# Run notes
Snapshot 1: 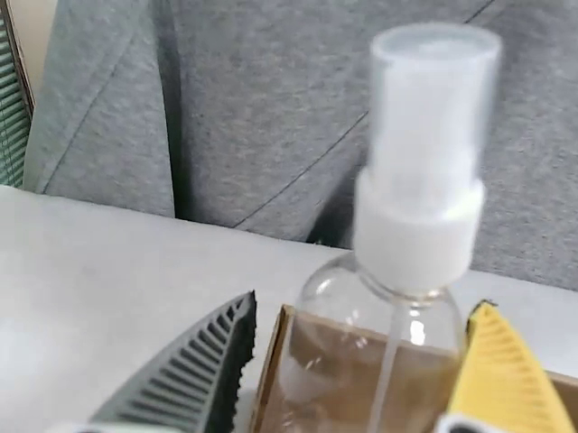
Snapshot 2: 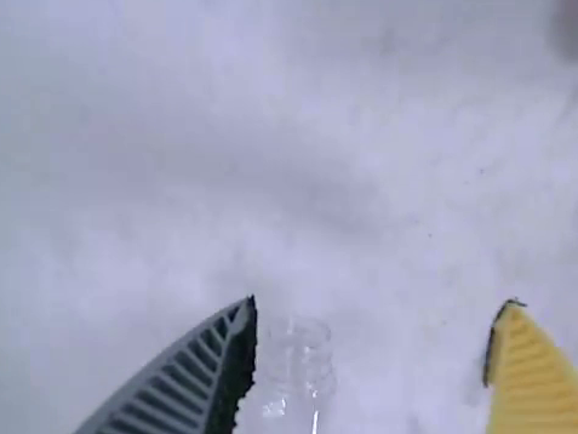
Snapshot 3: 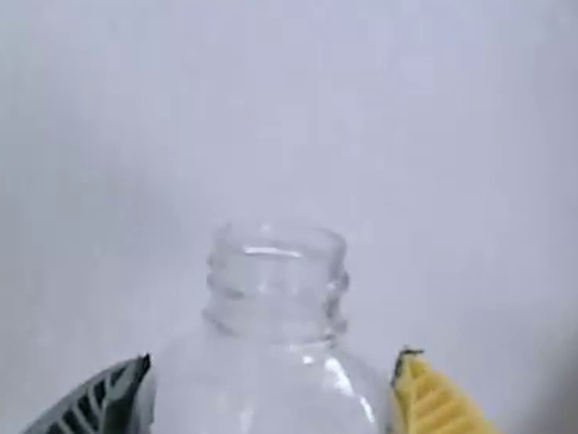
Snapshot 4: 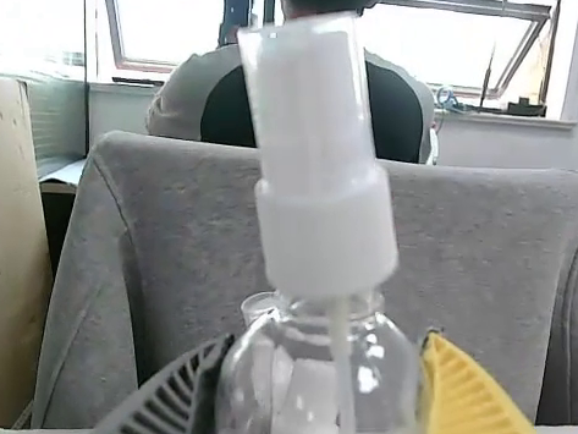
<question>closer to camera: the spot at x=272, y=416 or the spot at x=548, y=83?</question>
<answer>spot at x=272, y=416</answer>
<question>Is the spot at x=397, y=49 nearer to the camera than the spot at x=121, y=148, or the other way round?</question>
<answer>spot at x=121, y=148</answer>
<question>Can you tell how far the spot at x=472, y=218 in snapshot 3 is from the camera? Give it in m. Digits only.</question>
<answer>0.273</answer>
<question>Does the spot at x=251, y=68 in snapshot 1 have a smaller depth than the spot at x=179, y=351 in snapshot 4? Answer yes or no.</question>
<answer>yes</answer>
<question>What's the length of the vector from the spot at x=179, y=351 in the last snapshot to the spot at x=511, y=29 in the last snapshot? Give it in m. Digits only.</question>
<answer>2.518</answer>
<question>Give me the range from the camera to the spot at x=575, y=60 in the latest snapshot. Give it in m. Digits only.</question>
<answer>2.331</answer>
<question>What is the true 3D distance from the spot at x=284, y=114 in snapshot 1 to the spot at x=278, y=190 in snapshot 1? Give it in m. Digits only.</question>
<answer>0.049</answer>
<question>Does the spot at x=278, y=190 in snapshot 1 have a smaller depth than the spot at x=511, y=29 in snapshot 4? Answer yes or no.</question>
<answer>yes</answer>
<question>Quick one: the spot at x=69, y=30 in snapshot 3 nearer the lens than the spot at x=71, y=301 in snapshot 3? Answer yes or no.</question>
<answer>no</answer>
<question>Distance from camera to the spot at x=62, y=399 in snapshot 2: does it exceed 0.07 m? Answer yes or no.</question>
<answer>yes</answer>
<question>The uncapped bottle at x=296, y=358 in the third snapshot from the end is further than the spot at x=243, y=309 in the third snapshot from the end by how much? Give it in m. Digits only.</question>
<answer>0.053</answer>
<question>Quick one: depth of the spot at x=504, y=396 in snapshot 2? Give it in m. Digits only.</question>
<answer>0.093</answer>
